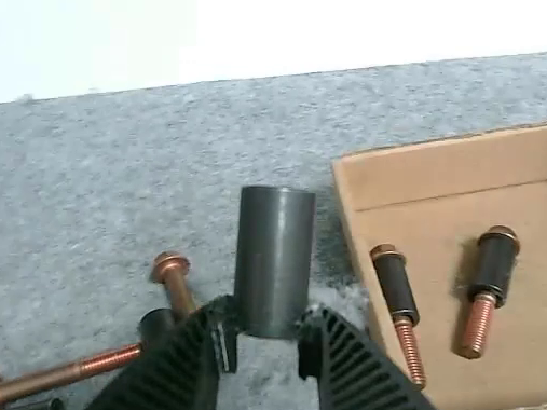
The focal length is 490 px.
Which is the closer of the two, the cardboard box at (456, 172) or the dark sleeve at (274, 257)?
The dark sleeve
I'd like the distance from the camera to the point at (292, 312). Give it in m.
0.121 m
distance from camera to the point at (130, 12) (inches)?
16.3 in
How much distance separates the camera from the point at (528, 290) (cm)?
23.2 cm
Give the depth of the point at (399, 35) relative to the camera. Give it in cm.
42.0 cm
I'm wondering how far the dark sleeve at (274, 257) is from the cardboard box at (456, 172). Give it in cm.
19.4 cm
